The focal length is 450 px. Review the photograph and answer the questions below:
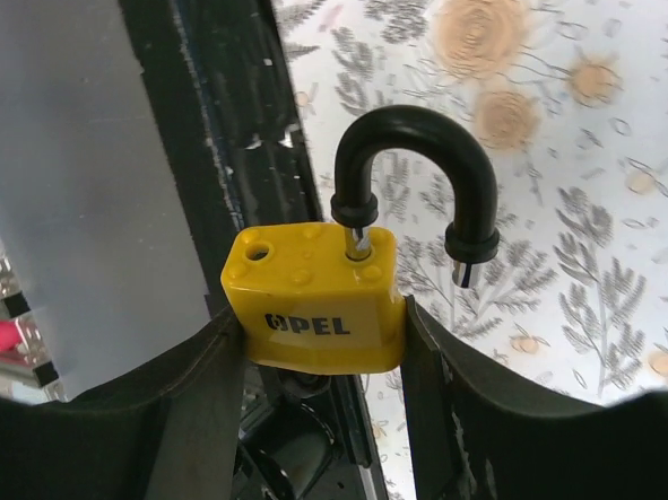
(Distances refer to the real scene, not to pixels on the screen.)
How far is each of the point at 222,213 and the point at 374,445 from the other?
0.207 metres

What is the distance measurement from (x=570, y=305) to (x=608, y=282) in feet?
0.070

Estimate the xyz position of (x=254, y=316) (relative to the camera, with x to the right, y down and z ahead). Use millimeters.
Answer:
(-21, 18, 117)

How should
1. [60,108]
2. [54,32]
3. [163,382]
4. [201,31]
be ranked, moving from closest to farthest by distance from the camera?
1. [163,382]
2. [201,31]
3. [54,32]
4. [60,108]

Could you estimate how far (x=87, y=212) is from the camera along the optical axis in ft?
1.424

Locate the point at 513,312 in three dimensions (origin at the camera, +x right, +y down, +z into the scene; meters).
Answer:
(0.097, 0.034, 0.239)

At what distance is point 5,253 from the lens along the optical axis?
57.6 cm

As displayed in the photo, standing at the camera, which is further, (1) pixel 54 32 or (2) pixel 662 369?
(1) pixel 54 32

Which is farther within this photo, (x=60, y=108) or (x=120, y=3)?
(x=60, y=108)

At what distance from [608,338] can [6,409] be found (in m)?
0.245

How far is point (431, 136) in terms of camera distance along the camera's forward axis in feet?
0.246

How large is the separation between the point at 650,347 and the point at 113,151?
0.401 m

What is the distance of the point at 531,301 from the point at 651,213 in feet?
0.224

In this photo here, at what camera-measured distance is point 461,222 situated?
87 mm

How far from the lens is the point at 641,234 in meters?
0.197

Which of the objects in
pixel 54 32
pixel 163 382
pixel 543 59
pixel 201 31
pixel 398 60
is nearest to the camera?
pixel 163 382

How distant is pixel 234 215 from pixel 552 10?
0.226 metres

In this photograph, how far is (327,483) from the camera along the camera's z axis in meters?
0.369

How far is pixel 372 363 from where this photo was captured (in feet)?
0.396

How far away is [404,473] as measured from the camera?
12.74 inches

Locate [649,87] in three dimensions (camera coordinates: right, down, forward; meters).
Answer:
(0.127, -0.066, 0.178)

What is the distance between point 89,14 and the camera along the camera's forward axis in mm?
335

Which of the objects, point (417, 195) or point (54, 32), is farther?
point (54, 32)
